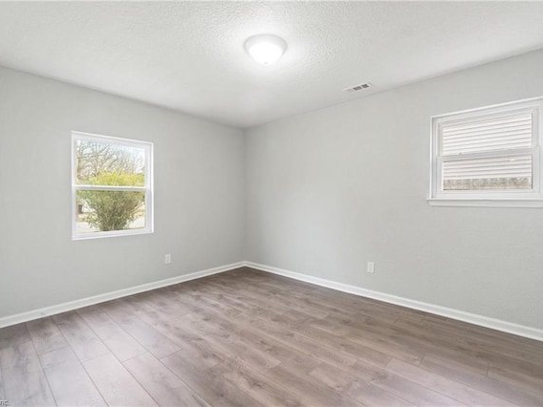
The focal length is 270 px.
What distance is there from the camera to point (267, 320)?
2781 millimetres

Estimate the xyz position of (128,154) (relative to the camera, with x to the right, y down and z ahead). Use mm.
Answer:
(-1896, -655, 3667)

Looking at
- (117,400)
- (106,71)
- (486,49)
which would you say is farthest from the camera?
(106,71)

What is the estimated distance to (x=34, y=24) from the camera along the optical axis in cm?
208

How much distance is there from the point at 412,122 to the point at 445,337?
2219 mm

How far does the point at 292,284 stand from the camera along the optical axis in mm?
3946

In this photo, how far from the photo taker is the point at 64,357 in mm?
2158

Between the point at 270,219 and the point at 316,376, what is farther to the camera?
the point at 270,219

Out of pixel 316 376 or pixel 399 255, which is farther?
pixel 399 255

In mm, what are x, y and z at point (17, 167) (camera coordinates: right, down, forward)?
(-2530, -358, 2793)

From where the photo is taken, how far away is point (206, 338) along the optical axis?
7.96ft

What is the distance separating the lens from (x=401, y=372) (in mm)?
1904

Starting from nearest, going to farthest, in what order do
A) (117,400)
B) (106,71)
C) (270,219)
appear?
(117,400) → (106,71) → (270,219)

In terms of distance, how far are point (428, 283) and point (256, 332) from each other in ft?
6.34

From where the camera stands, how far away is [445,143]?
9.38ft

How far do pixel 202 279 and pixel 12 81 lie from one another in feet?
10.4

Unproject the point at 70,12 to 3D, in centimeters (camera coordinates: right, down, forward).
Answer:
(-141, -134, 196)

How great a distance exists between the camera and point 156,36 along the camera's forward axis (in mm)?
2216

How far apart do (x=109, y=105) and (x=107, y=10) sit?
5.59 ft

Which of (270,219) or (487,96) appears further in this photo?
(270,219)

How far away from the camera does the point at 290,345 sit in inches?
90.1

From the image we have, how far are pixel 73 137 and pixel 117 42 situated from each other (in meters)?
1.42

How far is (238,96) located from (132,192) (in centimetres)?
191
